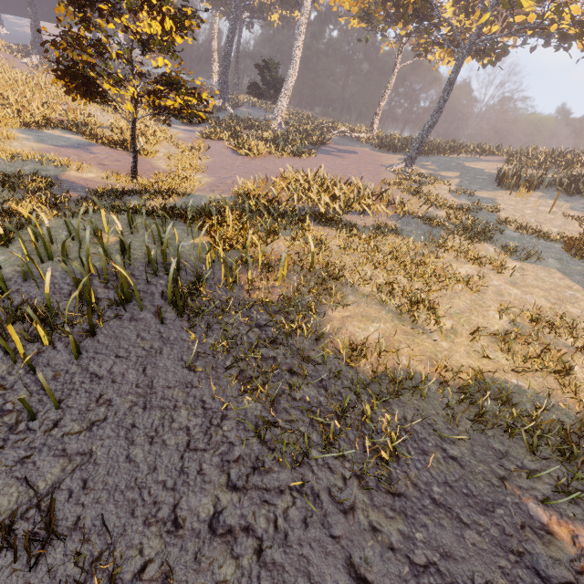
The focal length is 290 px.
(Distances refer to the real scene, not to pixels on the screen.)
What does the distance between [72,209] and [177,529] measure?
10168mm

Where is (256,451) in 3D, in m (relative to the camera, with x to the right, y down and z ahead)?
(-0.46, 2.09, 3.84)

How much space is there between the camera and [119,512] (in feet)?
10.3

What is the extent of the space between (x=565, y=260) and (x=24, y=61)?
68264 mm

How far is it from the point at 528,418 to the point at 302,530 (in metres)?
4.00

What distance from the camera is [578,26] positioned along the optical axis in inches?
590

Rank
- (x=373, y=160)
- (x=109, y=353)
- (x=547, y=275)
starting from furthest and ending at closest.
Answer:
1. (x=373, y=160)
2. (x=547, y=275)
3. (x=109, y=353)

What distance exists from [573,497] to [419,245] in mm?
7359

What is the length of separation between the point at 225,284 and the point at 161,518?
4697mm

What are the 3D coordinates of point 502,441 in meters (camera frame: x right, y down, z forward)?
(3.10, 2.20, 4.30)

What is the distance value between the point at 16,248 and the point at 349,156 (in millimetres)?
23474

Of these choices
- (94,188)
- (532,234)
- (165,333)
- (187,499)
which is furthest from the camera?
(532,234)

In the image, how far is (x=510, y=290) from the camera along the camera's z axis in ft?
26.7

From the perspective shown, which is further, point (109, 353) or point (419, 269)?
point (419, 269)

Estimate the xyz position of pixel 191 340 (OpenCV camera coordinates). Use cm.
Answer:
(-185, 90, 536)

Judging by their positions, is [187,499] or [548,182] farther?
[548,182]

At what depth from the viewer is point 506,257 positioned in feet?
30.8

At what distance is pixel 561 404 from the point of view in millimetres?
4695

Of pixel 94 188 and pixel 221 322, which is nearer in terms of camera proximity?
pixel 221 322

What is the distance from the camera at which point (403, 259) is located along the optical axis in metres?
9.29

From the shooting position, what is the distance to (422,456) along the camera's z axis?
158 inches

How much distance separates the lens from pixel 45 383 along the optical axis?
377cm

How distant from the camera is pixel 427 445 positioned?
414cm
